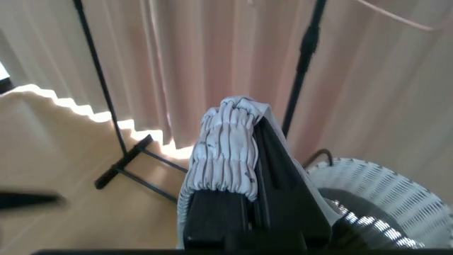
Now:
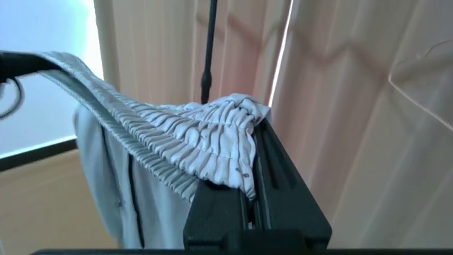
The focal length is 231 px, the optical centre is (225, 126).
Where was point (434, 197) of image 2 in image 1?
[286, 60]
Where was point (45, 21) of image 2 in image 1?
out of view
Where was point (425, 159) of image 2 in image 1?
[273, 28]
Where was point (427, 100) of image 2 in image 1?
out of view
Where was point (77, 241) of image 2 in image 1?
[14, 182]
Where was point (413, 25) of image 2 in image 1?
out of view
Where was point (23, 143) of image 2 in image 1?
out of view
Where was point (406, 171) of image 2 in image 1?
[263, 41]
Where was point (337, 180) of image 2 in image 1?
[224, 65]
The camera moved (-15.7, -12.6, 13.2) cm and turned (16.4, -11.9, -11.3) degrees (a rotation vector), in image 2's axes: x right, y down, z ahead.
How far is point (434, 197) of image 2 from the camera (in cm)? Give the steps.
Same point in image 1: (286, 60)
Lens distortion: small
With the camera's turn undone = (286, 60) rotated by (-16.4, 11.9, 11.3) degrees = (344, 144)
Shift in x = 344 - 434 = -90 px
Pixels from centre = 344 - 225 = 119 px
Depth = (focal length × move right - pixels from centre × move ahead) / shift = (231 × (-15.7) - 119 × 13.2) / (-90) = (-3626.7 - 1570.8) / (-90) = -5197.5 / (-90) = 57.8 cm
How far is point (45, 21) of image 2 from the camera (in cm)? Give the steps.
Same point in image 1: out of view, so can't triangulate
Estimated depth ≈ 130.1 cm
